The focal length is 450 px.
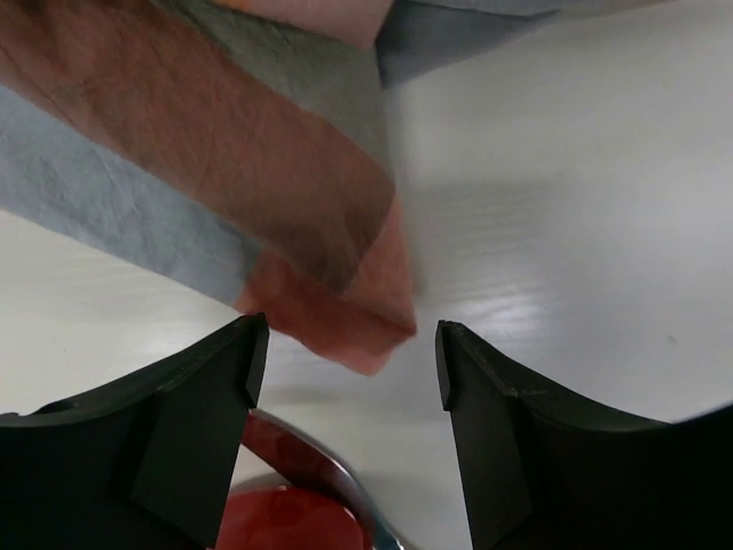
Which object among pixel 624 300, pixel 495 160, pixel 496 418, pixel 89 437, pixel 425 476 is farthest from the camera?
pixel 425 476

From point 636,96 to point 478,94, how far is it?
53mm

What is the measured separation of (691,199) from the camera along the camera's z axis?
16.1 cm

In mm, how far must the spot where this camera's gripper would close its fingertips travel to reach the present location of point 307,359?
34

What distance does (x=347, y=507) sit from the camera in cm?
20.1

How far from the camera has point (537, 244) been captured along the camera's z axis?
0.16 meters

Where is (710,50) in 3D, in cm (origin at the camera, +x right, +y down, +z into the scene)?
(11.0, -7.3, 14.3)

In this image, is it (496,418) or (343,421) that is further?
(343,421)

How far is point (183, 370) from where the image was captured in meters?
0.10

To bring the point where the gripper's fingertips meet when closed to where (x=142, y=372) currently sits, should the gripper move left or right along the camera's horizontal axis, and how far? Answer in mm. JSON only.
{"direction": "left", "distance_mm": 43}

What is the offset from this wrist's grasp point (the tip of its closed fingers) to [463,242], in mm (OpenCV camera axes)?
(40, -30, 9)

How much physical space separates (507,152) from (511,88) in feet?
0.07

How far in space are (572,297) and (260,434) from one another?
135 mm

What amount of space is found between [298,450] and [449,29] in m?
0.17

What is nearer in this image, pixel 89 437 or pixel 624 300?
pixel 89 437

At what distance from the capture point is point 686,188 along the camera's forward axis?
15.9 centimetres

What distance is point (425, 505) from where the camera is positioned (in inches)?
8.11

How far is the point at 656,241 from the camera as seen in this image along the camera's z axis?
165 mm

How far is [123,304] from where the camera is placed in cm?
16.1

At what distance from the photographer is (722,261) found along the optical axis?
0.556 feet

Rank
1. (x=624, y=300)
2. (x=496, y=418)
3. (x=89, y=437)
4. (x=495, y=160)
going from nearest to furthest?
1. (x=89, y=437)
2. (x=496, y=418)
3. (x=495, y=160)
4. (x=624, y=300)

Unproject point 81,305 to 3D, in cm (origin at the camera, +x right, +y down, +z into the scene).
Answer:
(-10.2, 0.9, 16.0)

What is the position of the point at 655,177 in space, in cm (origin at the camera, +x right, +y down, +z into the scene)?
(10.2, -3.6, 15.7)

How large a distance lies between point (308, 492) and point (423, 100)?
160 millimetres

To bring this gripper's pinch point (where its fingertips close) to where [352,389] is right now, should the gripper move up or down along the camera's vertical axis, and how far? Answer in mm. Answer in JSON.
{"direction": "down", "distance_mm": 27}

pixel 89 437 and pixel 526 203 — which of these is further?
pixel 526 203
